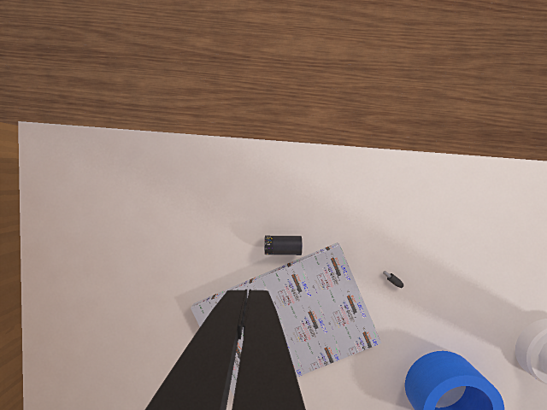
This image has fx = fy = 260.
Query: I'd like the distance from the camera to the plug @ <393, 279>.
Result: The depth is 14 inches.
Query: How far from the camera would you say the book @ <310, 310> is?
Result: It's about 14 inches away.
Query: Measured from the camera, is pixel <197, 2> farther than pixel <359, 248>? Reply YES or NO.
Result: YES.
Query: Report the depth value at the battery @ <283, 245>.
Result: The depth is 13 inches.
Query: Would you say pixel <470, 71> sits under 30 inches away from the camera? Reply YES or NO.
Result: NO.
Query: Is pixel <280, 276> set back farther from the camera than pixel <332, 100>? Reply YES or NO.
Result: NO.
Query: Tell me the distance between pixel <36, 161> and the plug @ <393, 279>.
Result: Close to 20 inches.
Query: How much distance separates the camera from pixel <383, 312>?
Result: The depth is 15 inches.
